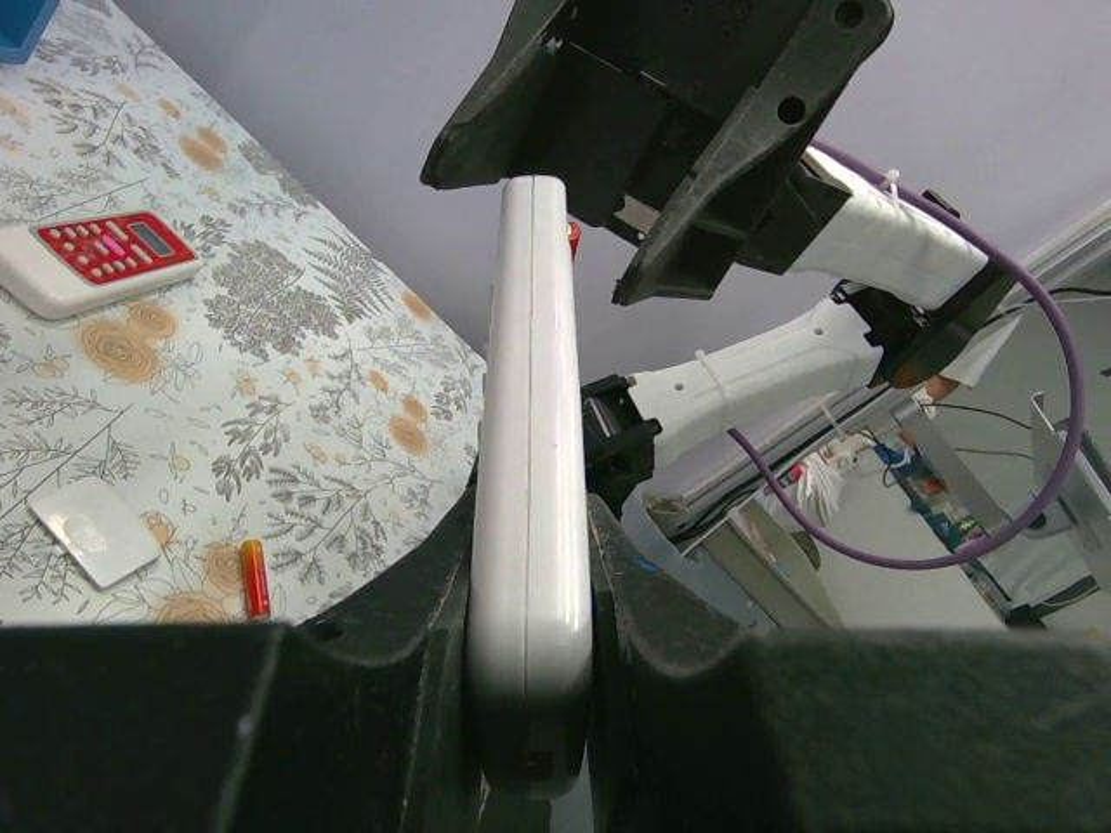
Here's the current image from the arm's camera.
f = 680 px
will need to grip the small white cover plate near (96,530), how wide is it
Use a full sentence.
Side to side, the width of the small white cover plate near (96,530) is about 3.3 centimeters.
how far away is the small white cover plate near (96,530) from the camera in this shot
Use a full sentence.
The picture puts the small white cover plate near (96,530) at a depth of 29.7 centimeters.
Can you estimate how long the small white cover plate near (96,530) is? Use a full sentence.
End to end, the small white cover plate near (96,530) spans about 4.9 centimeters.
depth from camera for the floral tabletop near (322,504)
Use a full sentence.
In this image, the depth of the floral tabletop near (322,504) is roughly 42.4 centimeters.
